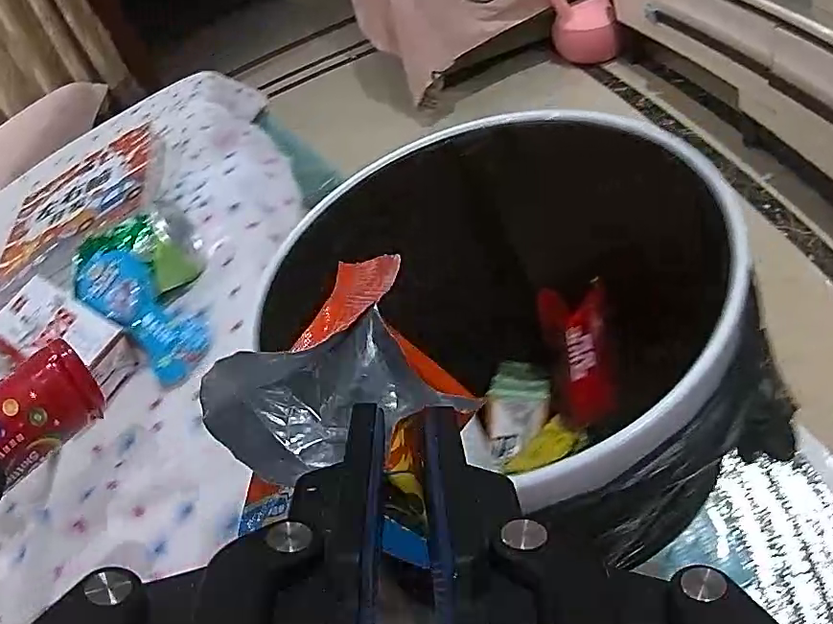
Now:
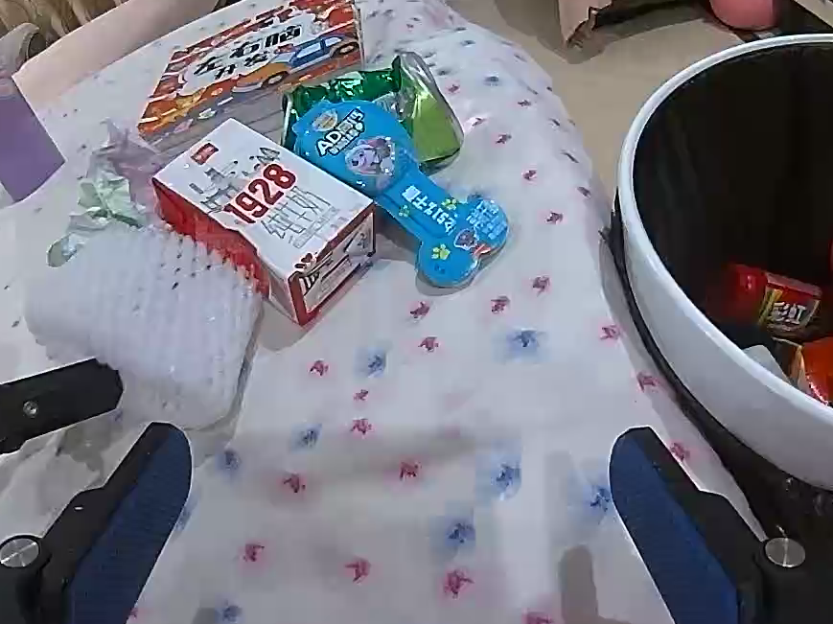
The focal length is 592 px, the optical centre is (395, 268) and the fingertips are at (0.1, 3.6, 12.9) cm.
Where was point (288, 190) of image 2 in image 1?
[69, 327]
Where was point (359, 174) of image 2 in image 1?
[115, 310]
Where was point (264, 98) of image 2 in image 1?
[70, 246]
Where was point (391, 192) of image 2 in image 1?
[136, 320]
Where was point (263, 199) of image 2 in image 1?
[54, 336]
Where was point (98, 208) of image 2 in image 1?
out of view
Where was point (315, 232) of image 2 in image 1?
[84, 358]
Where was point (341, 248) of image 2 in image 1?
[104, 366]
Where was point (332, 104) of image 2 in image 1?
[103, 253]
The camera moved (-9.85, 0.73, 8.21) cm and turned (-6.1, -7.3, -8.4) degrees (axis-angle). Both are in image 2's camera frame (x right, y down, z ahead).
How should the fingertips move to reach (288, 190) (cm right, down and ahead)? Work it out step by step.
In image 1: (69, 327)
Lens distortion: too large to triangulate
Depth by eye ~ 22.6 cm
Right of the camera = (x - centre x) * depth / focal length = (288 - 395) * 22.6 / 592 = -4.1 cm
Down from the camera = (y - centre y) * depth / focal length = (190 - 268) * 22.6 / 592 = -3.0 cm
From the fingertips = (right, down, depth) - fingertips = (-4.1, -3.0, 22.6) - (0.1, 3.6, 12.9) = (-4.2, -6.6, 9.7) cm
Between the fingers? no
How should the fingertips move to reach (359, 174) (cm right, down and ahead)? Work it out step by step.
In image 1: (115, 310)
Lens distortion: too large to triangulate
Depth by eye ~ 22.7 cm
Right of the camera = (x - centre x) * depth / focal length = (359 - 395) * 22.7 / 592 = -1.4 cm
Down from the camera = (y - centre y) * depth / focal length = (174 - 268) * 22.7 / 592 = -3.6 cm
From the fingertips = (right, down, depth) - fingertips = (-1.4, -3.6, 22.7) - (0.1, 3.6, 12.9) = (-1.5, -7.2, 9.8) cm
Between the fingers? no
